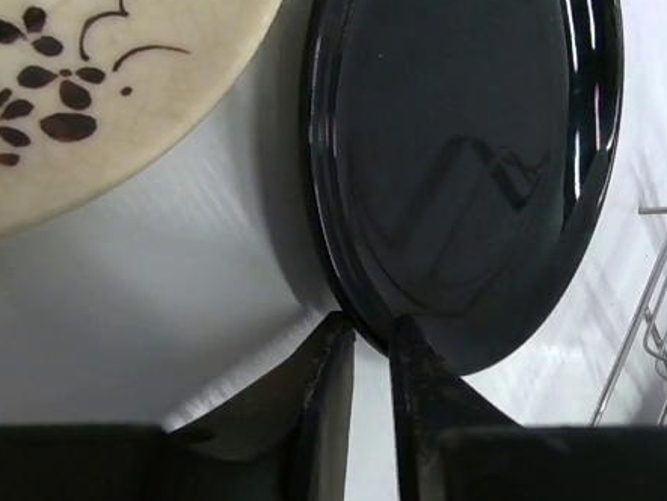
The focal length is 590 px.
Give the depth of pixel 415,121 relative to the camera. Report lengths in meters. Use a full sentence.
Pixel 415,121 appears at a camera distance of 0.159 m.

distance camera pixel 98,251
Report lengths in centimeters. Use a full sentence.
Relative to the camera, pixel 98,251 sits at a depth of 11.5 cm.

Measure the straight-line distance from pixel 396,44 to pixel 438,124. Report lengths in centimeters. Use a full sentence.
The real-world distance between pixel 396,44 and pixel 438,124 is approximately 2.6 cm.

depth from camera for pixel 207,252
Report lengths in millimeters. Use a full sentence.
The estimated depth of pixel 207,252 from the camera is 130 mm.

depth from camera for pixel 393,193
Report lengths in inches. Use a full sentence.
Pixel 393,193 lies at roughly 6.2 in from the camera.

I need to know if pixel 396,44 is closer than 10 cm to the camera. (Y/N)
N.

